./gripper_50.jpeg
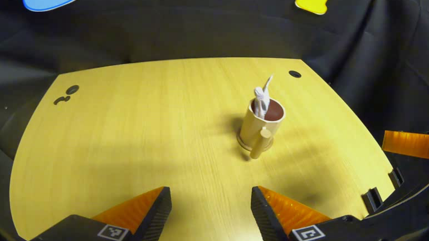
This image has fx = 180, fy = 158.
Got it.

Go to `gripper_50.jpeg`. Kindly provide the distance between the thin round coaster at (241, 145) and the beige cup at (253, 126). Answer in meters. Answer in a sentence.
The beige cup at (253, 126) lies at a distance from the thin round coaster at (241, 145) of about 0.075 metres.
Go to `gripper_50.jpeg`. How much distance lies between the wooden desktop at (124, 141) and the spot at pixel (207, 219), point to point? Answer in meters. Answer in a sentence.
The segment joining the wooden desktop at (124, 141) and the spot at pixel (207, 219) has a length of 0.266 metres.
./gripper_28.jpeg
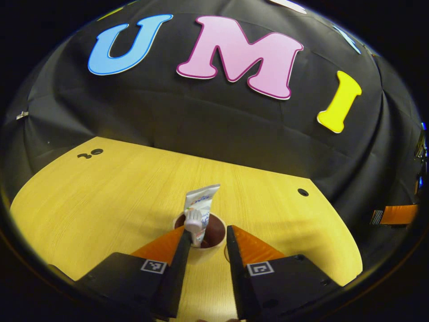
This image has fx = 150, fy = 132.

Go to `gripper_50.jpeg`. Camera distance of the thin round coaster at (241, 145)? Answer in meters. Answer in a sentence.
The range from the camera to the thin round coaster at (241, 145) is 0.399 metres.
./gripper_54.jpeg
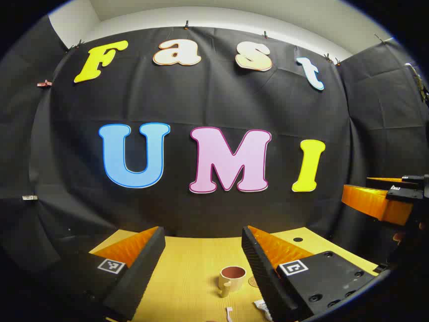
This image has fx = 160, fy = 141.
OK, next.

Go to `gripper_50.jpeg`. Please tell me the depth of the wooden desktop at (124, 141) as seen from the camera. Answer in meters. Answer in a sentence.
The wooden desktop at (124, 141) sits 0.376 metres from the camera.
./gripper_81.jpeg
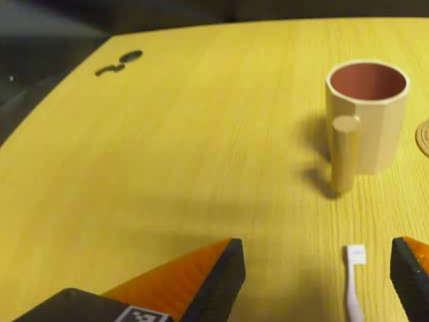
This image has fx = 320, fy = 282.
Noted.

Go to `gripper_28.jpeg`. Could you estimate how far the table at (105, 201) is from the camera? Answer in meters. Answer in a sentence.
The depth at the table at (105, 201) is 0.249 metres.
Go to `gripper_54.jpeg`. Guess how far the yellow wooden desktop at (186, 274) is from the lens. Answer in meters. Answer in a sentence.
The camera sees the yellow wooden desktop at (186, 274) at a depth of 0.429 metres.
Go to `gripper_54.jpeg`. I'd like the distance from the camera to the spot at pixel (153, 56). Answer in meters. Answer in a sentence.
The distance between the lens and the spot at pixel (153, 56) is 0.594 metres.
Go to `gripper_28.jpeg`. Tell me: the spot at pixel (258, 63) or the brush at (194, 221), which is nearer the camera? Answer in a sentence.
The spot at pixel (258, 63) and the brush at (194, 221) differ in depth, and the closer of them is the brush at (194, 221).
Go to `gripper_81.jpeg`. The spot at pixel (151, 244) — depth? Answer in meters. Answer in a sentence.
The photo places the spot at pixel (151, 244) at a depth of 0.298 metres.
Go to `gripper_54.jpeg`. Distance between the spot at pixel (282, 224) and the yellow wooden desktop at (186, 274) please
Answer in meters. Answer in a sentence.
Going straight from the spot at pixel (282, 224) to the yellow wooden desktop at (186, 274) covers 0.570 metres.
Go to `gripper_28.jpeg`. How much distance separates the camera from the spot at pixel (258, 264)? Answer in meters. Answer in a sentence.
The photo places the spot at pixel (258, 264) at a depth of 0.066 metres.
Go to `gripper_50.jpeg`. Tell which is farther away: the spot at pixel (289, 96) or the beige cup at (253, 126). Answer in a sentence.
Depth comparison of the spot at pixel (289, 96) and the beige cup at (253, 126): the farther is the spot at pixel (289, 96).
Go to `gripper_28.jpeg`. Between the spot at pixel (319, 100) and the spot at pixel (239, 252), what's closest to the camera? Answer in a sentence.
Of the spot at pixel (319, 100) and the spot at pixel (239, 252), the shallower in depth is the spot at pixel (239, 252).
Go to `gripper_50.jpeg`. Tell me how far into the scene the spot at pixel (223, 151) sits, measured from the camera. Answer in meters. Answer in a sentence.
As far as I can tell, the spot at pixel (223, 151) is 0.387 metres from the camera.
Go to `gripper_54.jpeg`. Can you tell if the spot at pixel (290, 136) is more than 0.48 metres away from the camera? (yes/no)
Yes
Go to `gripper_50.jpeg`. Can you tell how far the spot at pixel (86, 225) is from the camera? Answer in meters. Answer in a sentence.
Measured from the camera, the spot at pixel (86, 225) is 0.060 metres away.
